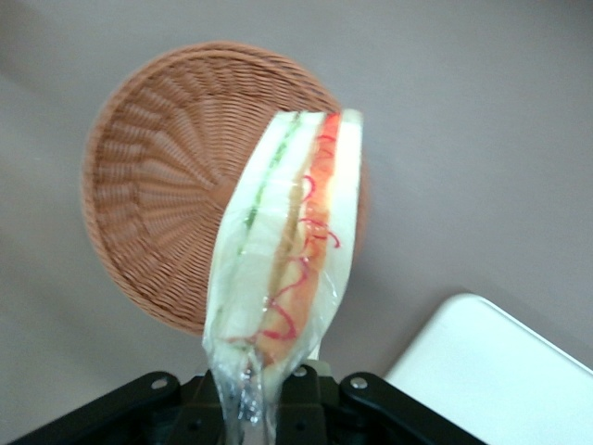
If I'm looking through this camera, how far away is the wrapped sandwich at (283,251)? Don't use digits. Five inches
If I'm looking through this camera, how far away is the point at (300,74)? Don't use digits. Thirteen inches
If I'm looking through this camera, how far away is the point at (107,182)? Don't use digits. Fifteen inches
If I'm looking through this camera, how far away is the point at (228,344)? Don't use digits. Four inches
